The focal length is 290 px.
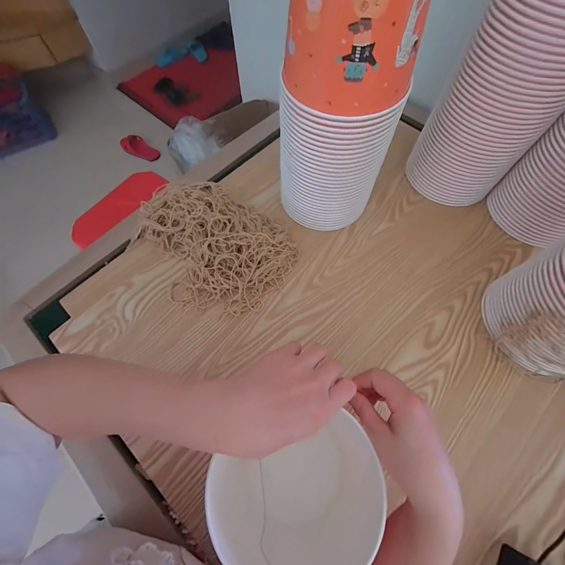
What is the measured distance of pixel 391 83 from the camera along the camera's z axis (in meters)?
0.315

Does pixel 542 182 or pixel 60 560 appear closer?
pixel 60 560

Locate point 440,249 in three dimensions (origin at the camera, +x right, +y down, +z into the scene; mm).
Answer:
(280, -58, 521)

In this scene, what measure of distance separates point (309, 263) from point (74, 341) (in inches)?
15.73

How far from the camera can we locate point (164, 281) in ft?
1.641

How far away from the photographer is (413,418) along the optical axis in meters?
0.256

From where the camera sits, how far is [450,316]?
0.470 m

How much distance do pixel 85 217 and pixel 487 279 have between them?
0.921 meters

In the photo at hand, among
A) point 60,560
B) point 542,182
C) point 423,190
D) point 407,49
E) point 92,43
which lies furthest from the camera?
point 92,43

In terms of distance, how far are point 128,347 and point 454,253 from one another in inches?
22.38

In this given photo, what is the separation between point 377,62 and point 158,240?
0.410 metres

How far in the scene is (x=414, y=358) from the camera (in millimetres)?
446

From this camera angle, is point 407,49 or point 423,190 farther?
point 423,190

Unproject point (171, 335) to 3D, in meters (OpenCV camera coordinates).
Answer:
(-0.175, 0.084, 0.465)

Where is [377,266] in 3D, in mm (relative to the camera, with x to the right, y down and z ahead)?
(165, -28, 510)

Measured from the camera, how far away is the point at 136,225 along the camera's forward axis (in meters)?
0.522

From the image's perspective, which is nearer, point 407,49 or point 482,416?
point 407,49

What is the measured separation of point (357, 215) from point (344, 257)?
0.283ft

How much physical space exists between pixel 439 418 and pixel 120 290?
52.9 cm

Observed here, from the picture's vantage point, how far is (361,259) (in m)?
0.516

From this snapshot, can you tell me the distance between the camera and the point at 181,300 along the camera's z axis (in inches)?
19.11

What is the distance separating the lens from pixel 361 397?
0.293m

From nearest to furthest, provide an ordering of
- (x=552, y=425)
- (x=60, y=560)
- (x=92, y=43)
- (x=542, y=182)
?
(x=60, y=560), (x=552, y=425), (x=542, y=182), (x=92, y=43)
